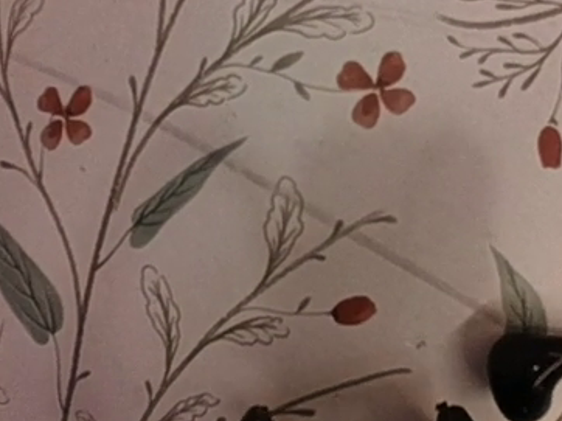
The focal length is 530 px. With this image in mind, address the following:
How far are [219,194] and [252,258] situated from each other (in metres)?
0.01

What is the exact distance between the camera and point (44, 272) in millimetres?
105

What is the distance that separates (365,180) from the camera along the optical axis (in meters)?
0.10

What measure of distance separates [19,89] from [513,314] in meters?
0.11

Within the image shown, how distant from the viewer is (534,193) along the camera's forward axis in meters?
0.09

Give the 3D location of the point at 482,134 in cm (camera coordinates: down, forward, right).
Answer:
(-1.4, 9.3, 3.7)

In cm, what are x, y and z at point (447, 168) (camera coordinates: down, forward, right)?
(-0.8, 9.4, 3.1)

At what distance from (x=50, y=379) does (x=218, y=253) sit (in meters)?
0.05

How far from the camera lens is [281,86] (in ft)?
0.32

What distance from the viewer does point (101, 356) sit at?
105 mm

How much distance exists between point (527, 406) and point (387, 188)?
55mm

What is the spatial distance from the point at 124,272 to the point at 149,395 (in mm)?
26

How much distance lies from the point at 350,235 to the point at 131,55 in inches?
2.15

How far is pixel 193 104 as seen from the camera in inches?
3.86

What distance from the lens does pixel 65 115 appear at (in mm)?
101

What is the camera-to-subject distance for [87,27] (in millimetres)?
99

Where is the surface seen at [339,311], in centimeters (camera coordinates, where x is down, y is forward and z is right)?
(1.9, 9.9, 1.1)

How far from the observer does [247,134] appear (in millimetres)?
98
